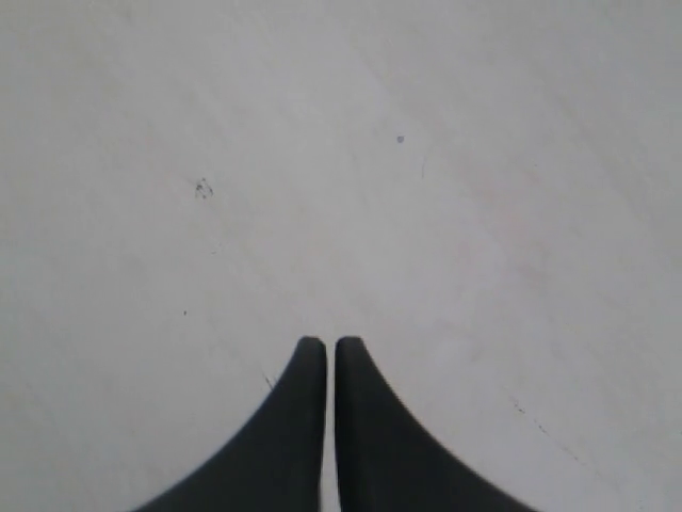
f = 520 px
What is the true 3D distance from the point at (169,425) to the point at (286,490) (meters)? 0.244 meters.
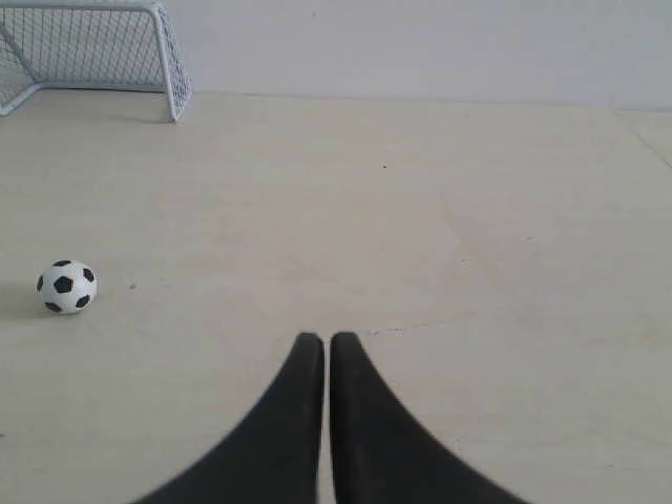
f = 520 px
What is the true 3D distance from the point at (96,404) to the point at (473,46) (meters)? 0.534 meters.
